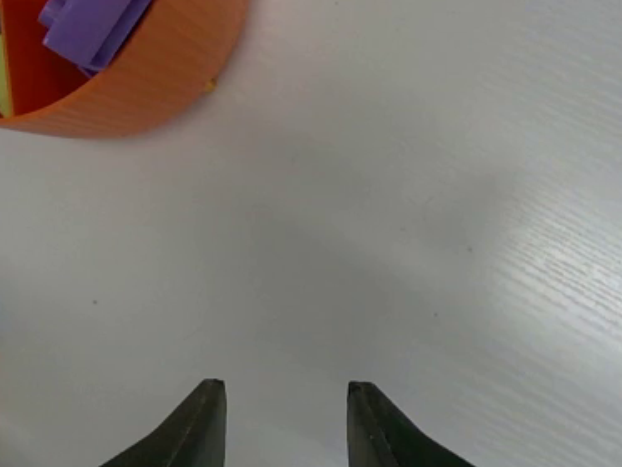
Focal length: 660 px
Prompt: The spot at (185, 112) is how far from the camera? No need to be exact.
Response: 13 inches

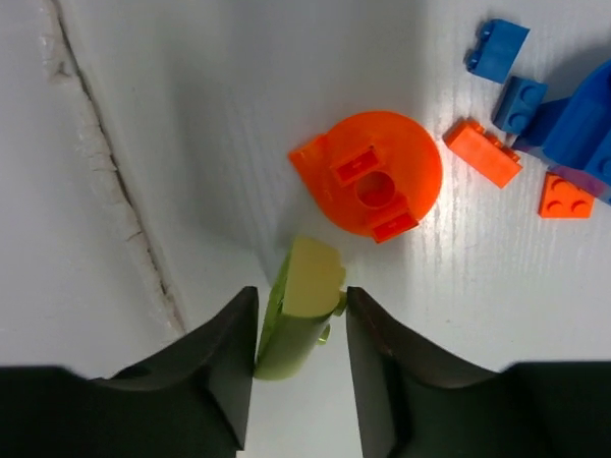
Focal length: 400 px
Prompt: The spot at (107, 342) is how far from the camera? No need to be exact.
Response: 8 inches

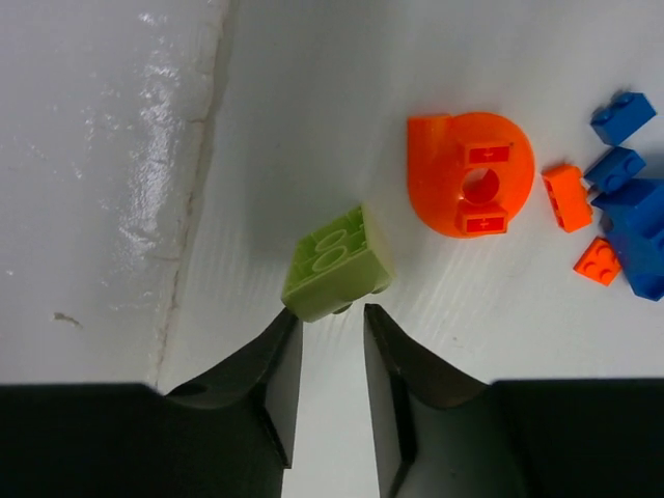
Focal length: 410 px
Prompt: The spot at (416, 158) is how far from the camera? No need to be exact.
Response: 6 inches

